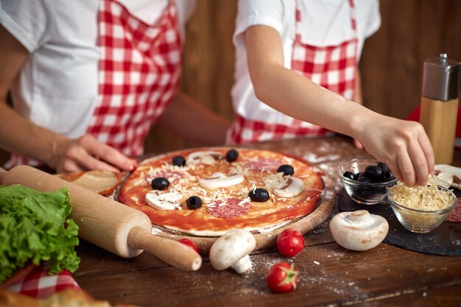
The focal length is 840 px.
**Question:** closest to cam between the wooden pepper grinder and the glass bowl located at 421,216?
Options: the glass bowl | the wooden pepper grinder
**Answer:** the glass bowl

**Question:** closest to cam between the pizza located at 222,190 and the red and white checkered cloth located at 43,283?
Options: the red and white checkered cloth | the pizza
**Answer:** the red and white checkered cloth

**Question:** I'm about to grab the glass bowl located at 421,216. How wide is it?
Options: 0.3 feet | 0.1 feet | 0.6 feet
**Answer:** 0.3 feet

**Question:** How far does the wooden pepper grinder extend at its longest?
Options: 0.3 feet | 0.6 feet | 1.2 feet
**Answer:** 0.6 feet

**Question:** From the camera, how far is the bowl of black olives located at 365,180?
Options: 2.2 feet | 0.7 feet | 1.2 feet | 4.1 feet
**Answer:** 4.1 feet

